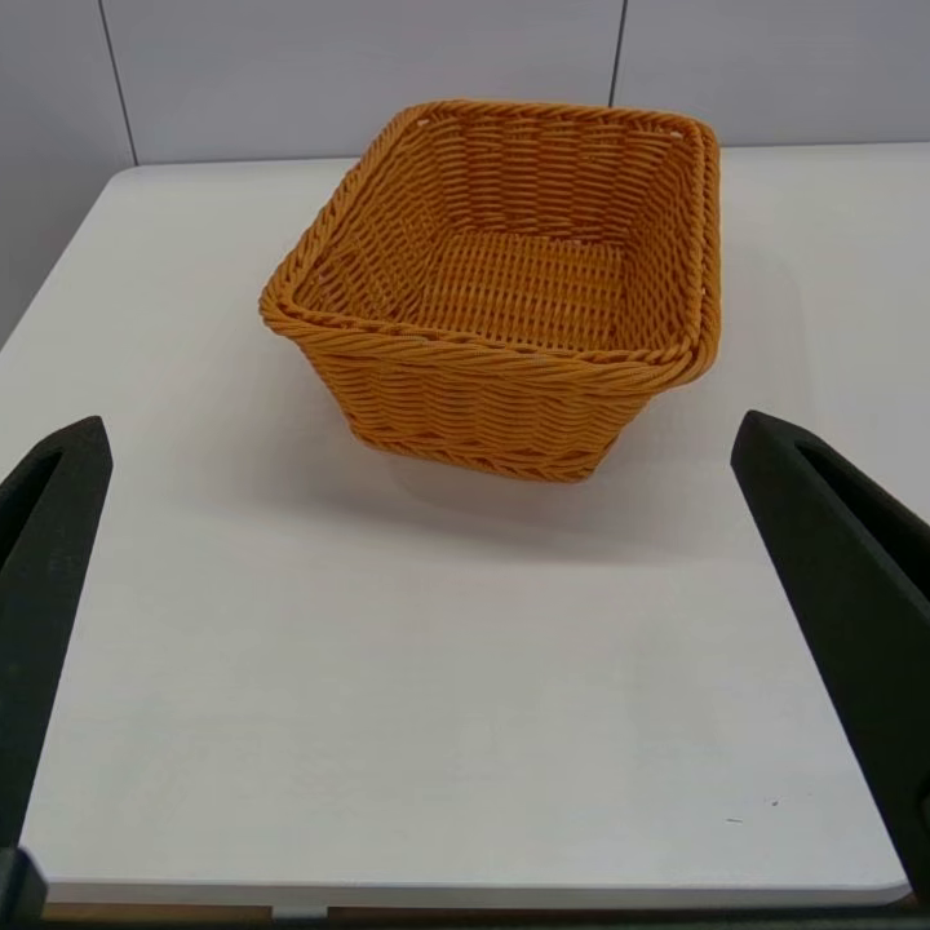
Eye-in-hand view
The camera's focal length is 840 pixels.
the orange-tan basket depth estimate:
52.0 centimeters
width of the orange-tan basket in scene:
19.5 centimeters
